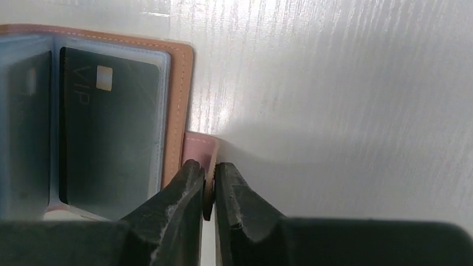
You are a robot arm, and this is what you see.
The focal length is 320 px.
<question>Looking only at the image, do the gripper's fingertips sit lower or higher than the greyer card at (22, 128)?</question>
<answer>Lower</answer>
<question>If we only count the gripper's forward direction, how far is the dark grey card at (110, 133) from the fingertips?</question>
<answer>0.9cm</answer>
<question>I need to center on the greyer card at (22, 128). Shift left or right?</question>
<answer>Left</answer>
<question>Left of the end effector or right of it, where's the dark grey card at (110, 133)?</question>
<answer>Left</answer>
